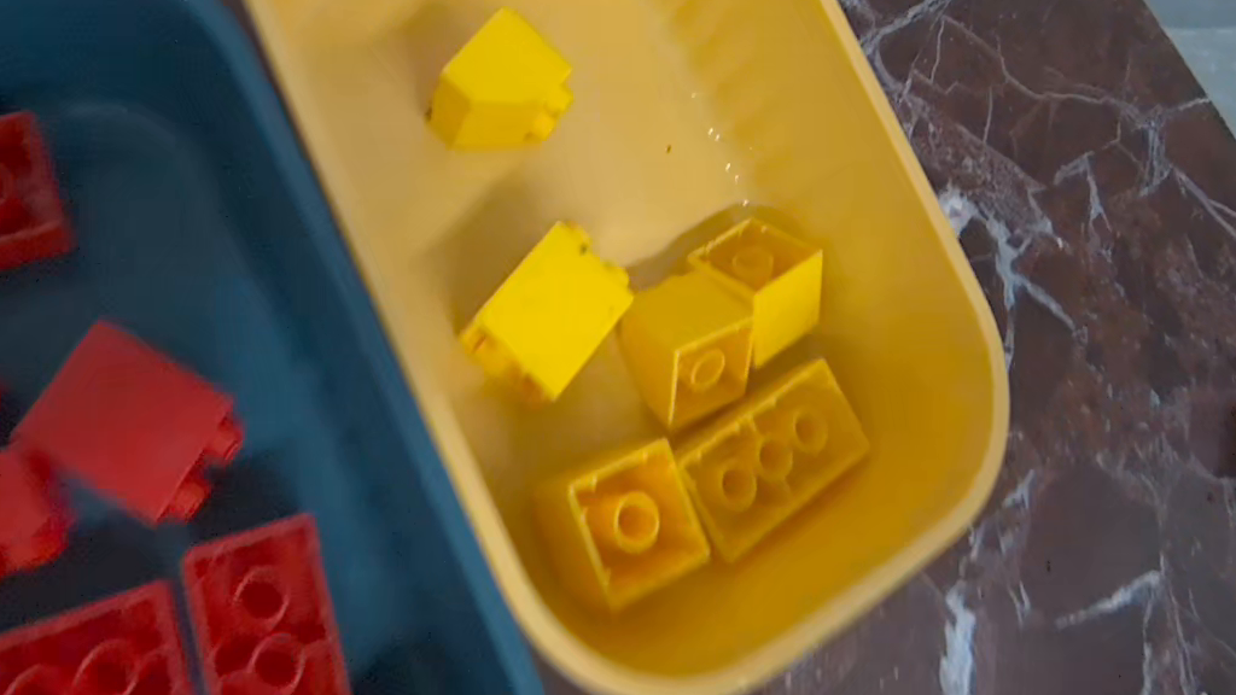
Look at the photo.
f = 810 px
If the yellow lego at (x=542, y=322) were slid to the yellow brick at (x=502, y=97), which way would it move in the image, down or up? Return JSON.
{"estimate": "up"}
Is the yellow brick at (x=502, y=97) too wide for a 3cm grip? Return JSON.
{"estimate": true}
